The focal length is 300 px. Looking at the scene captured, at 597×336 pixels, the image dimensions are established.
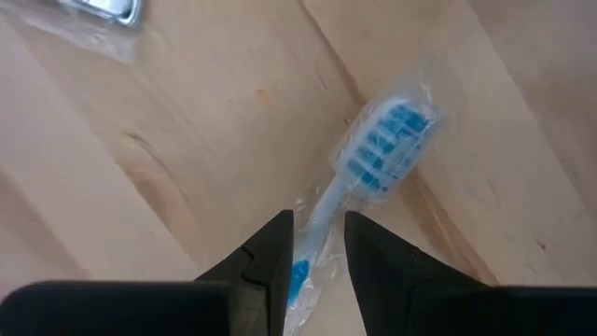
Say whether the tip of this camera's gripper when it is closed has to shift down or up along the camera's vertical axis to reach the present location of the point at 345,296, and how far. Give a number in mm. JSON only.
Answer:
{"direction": "down", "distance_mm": 32}

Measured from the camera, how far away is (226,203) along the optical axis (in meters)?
0.12

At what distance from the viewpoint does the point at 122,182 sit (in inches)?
4.63

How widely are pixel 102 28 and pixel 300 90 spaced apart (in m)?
0.07

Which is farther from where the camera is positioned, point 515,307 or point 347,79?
point 347,79

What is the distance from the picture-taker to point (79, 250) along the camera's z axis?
0.12 metres

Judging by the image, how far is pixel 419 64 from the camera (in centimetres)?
10.5

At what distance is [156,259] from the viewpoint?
0.12 m

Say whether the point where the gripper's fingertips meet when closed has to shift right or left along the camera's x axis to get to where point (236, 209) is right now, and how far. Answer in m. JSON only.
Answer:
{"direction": "left", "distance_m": 0.034}

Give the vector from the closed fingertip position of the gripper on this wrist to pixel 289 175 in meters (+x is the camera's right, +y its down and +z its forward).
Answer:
(-0.013, -0.016, 0.005)

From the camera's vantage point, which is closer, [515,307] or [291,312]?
[515,307]

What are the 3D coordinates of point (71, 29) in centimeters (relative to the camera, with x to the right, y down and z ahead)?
(-8.0, -5.0, 10.7)

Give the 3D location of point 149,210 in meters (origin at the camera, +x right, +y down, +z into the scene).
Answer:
(-0.058, 0.016, 0.119)

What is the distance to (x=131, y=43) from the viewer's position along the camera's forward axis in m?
0.11

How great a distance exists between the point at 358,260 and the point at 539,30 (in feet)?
0.32

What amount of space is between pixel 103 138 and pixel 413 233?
12.4cm

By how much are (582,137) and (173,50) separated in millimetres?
149

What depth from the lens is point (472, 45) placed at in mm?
103

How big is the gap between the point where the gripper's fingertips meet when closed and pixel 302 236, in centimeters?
1.4

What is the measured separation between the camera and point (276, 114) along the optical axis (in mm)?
110

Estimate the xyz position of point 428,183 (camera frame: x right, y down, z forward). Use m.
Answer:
(0.049, 0.005, 0.112)

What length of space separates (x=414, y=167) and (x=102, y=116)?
11.8cm

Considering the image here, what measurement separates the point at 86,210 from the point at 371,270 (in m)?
0.11

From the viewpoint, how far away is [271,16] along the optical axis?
105 mm

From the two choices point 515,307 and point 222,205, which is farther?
point 222,205
